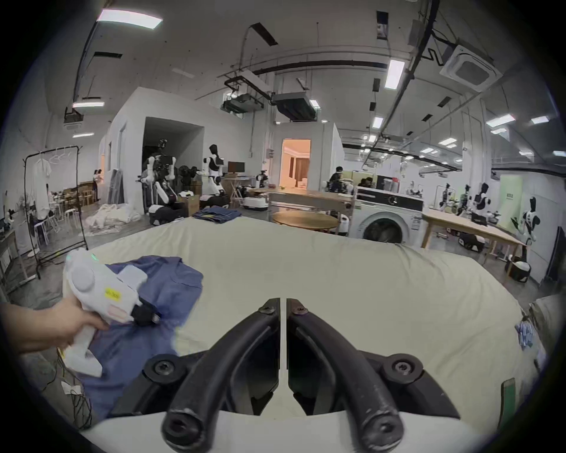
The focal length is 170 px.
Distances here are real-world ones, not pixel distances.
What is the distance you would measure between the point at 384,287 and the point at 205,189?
510.8 cm

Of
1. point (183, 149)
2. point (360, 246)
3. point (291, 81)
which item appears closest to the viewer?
point (360, 246)

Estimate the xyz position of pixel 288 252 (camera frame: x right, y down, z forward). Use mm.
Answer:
(24, 106, 677)

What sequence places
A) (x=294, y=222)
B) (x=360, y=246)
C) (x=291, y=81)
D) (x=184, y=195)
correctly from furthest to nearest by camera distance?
1. (x=291, y=81)
2. (x=184, y=195)
3. (x=294, y=222)
4. (x=360, y=246)

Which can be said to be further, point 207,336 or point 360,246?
point 360,246

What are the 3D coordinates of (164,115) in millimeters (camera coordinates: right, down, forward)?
(-2902, -2739, 2836)

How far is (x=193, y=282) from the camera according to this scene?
0.414 metres

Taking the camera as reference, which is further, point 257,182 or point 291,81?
point 291,81

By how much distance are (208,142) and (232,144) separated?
1.064m

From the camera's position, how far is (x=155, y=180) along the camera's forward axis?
2.295 m

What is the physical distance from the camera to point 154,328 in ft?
0.790

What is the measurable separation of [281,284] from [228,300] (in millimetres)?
158

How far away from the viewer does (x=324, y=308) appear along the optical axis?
0.375 meters

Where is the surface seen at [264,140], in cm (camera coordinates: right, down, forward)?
(-67.5, -317.6, 563.3)

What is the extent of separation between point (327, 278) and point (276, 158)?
21.526ft

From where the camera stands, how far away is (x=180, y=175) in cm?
412.2

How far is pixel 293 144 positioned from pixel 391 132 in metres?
5.038

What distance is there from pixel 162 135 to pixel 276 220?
538.1 cm

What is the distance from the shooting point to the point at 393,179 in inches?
57.13

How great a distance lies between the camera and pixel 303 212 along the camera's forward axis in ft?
7.010

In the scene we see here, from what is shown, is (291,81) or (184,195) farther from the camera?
(291,81)

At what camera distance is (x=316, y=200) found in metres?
1.443

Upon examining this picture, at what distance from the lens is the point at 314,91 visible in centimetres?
586.5
